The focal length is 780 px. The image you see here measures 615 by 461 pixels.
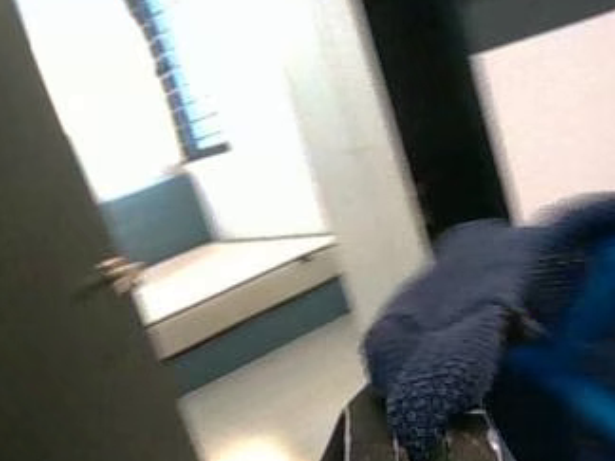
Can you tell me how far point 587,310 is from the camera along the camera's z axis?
110mm

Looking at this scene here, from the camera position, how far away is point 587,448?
0.111 m

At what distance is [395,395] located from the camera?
86 mm

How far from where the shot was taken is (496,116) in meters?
0.997

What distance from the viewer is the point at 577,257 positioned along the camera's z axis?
0.356ft

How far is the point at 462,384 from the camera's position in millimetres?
84

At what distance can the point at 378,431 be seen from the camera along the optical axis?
85mm
